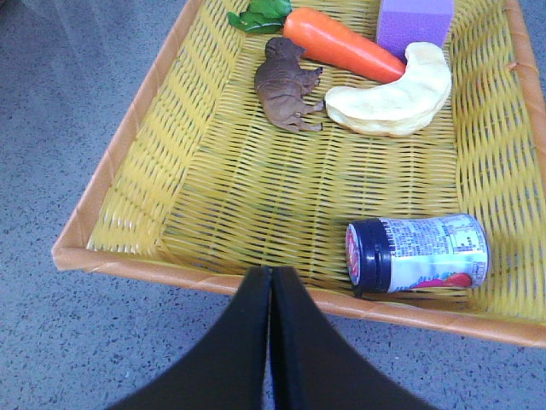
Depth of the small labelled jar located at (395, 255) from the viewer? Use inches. 10.0 inches
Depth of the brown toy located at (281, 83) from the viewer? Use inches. 14.4 inches
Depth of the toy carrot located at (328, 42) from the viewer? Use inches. 15.3 inches
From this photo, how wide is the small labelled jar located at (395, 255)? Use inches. 1.7 inches
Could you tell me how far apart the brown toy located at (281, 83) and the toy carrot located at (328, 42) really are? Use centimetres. 6.7 centimetres
